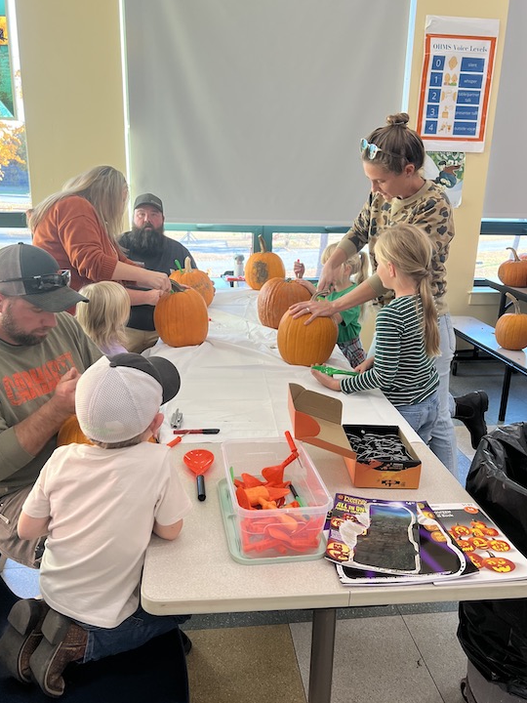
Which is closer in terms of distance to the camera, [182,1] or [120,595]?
[120,595]

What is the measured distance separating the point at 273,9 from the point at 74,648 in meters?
3.65

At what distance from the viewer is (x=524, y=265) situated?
3965 mm

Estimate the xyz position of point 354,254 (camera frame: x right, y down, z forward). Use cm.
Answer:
(43, -46, 262)

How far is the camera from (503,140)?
3.95 metres

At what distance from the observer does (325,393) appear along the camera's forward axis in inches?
72.4

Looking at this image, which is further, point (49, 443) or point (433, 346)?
point (433, 346)

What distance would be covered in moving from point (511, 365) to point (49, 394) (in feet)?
9.11

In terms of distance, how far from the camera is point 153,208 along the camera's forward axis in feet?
9.56

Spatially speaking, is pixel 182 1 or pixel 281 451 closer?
pixel 281 451

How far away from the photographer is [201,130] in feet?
11.9

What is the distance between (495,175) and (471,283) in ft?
2.60

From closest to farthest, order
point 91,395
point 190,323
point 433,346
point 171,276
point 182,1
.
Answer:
point 91,395
point 433,346
point 190,323
point 171,276
point 182,1

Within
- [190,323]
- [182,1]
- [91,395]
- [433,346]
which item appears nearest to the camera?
[91,395]

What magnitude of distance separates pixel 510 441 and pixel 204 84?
2.99m

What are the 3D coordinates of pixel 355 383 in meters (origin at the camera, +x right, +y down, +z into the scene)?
(0.30, 0.10, 1.80)

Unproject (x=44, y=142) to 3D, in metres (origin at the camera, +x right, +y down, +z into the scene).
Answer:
(-1.35, -1.29, 3.41)

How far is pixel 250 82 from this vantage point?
3577 millimetres

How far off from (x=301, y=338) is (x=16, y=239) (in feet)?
8.98

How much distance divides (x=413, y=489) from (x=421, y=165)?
1.29m

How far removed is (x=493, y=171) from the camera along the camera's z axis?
3.99m

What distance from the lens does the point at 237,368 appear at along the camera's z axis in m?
2.07

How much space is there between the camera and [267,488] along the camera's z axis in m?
1.17
